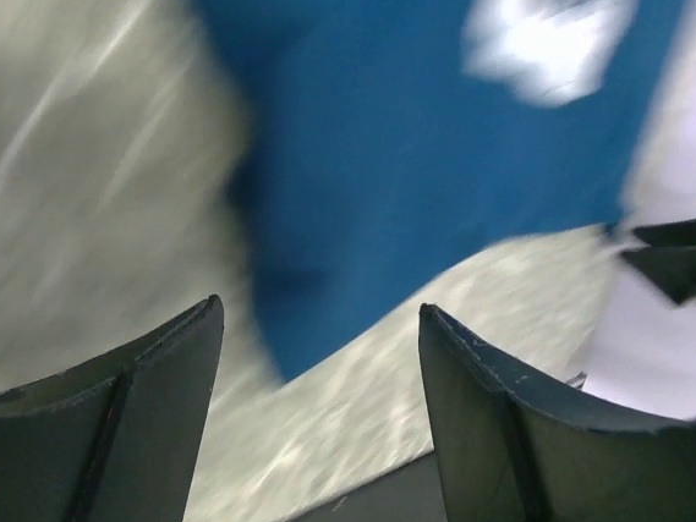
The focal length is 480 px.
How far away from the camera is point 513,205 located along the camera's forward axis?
357mm

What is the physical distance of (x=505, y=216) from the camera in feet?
1.166

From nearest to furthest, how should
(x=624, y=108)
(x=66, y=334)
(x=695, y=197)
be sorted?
(x=66, y=334) → (x=624, y=108) → (x=695, y=197)

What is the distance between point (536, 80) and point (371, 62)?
0.166 m

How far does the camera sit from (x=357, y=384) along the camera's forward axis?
11.76 inches

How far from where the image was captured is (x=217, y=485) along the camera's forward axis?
0.781ft

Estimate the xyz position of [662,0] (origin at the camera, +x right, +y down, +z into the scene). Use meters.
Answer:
(0.290, -0.240, 0.439)

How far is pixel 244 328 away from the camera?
21.4cm

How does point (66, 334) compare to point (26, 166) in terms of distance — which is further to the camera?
point (66, 334)

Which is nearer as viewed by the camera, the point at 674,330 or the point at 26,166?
the point at 26,166

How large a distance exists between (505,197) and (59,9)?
0.949 feet

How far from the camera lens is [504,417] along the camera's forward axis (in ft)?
0.242

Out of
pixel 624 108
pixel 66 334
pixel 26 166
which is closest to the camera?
pixel 26 166

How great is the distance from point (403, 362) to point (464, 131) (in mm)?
157

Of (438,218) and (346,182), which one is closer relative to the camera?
(346,182)

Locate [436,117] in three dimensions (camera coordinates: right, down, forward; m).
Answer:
(0.046, -0.075, 0.249)

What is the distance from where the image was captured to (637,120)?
0.500m

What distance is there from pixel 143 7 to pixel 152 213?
2.55 inches

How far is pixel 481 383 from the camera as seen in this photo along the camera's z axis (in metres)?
0.086

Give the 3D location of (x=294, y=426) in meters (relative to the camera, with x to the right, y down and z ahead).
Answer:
(-0.030, 0.092, 0.266)

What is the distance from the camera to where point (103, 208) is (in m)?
0.153
